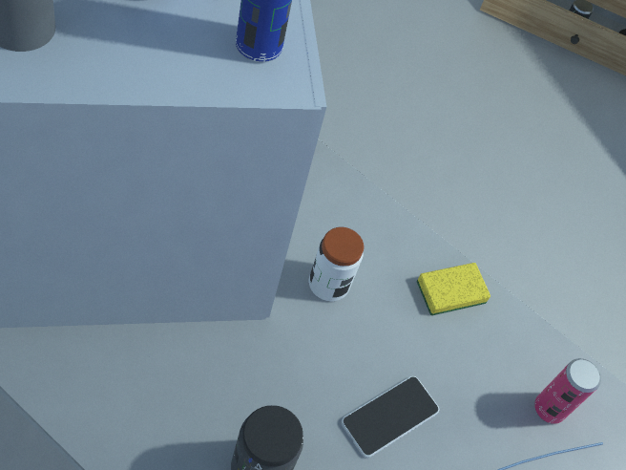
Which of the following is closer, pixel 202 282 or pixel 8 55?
pixel 8 55

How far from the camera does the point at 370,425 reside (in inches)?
52.78

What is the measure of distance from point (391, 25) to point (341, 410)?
1689mm

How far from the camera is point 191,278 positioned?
1277 mm

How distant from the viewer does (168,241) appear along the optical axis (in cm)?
118.6

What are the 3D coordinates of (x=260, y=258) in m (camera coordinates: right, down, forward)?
(-0.071, 0.032, 1.251)

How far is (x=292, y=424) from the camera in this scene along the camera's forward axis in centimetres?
118.4

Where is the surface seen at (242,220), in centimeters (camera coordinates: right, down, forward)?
(-8.9, -1.9, 116.4)

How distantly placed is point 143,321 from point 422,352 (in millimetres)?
433

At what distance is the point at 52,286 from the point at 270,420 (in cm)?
35.3

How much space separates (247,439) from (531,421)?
0.480 metres

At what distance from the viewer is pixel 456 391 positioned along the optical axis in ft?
4.600

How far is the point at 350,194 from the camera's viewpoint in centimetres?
156.9

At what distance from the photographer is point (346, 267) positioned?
4.465ft

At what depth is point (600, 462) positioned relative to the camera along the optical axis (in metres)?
1.377

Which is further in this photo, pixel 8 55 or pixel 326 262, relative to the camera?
pixel 326 262
